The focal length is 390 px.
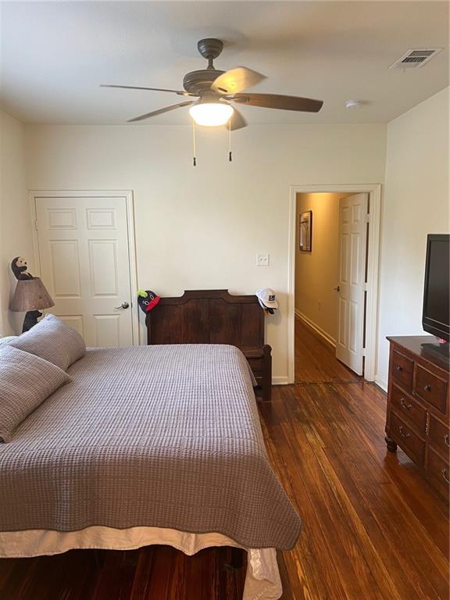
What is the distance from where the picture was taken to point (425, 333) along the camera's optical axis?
10.8ft

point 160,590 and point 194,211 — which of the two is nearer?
point 160,590

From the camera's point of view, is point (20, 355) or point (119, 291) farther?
point (119, 291)

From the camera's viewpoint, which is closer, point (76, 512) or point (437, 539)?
point (76, 512)

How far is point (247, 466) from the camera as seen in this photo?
5.23 ft

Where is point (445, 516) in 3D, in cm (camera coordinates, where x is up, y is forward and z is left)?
(-123, 223, -125)

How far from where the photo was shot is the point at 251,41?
7.08ft

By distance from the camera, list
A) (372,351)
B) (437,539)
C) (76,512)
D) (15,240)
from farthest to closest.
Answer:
(372,351)
(15,240)
(437,539)
(76,512)

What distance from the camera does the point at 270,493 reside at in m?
1.60

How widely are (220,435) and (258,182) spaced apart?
2.89m

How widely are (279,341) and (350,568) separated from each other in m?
2.49

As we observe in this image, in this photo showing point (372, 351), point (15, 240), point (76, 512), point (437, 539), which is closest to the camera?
point (76, 512)

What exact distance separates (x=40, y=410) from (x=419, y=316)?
2956 millimetres

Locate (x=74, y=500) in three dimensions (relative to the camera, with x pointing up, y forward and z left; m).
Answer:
(-0.80, 1.58, 0.60)

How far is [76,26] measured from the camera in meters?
2.01

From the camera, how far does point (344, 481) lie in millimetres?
2555

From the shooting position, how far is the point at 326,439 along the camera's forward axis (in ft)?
10.2

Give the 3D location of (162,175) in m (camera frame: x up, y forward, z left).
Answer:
(1.24, 3.90, 0.62)

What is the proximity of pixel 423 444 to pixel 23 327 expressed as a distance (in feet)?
10.5

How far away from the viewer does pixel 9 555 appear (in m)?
1.63

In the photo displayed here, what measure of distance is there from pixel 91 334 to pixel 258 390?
1.82 meters

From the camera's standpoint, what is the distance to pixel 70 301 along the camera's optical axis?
4039 mm

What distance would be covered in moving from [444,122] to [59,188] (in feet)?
11.2
